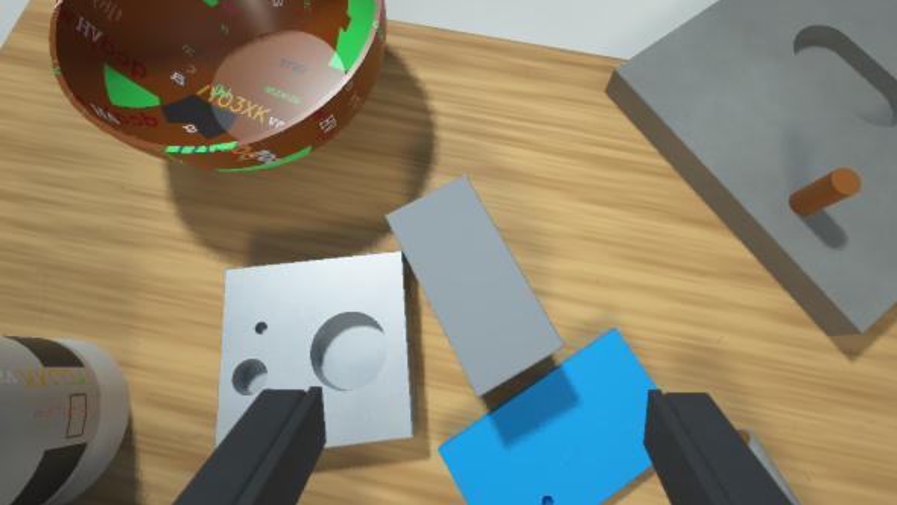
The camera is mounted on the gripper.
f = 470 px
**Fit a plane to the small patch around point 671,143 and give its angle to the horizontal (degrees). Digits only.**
89

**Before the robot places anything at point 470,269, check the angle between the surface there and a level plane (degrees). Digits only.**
0

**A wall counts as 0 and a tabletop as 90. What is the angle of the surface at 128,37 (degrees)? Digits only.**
23

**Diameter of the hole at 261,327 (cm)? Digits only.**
0.5

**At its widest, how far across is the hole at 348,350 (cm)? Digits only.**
2.9

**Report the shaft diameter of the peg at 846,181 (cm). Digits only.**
1.1

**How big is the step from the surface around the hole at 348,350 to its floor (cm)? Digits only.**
0.9

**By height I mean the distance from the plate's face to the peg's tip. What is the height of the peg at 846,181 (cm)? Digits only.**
2.5

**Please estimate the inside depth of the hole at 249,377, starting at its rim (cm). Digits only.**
0.9

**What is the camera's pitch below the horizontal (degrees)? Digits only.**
76

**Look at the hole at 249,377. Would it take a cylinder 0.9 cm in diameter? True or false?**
True

